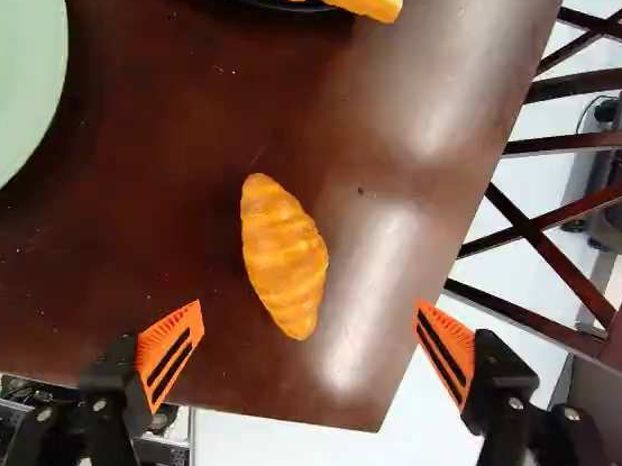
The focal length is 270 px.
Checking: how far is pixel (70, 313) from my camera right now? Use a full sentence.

From the viewpoint of this photo, pixel (70, 313) is 7.3 inches away.

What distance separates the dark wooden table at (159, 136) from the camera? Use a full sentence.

Looking through the camera, the dark wooden table at (159, 136) is about 7.8 inches away.

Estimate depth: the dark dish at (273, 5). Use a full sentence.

The dark dish at (273, 5) appears at a camera distance of 8.0 inches.

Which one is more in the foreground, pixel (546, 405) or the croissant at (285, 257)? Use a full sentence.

The nearer to the camera, of pixel (546, 405) and the croissant at (285, 257), is the croissant at (285, 257).

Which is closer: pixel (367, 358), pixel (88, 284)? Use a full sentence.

The nearer to the camera, of pixel (367, 358) and pixel (88, 284), is pixel (88, 284).

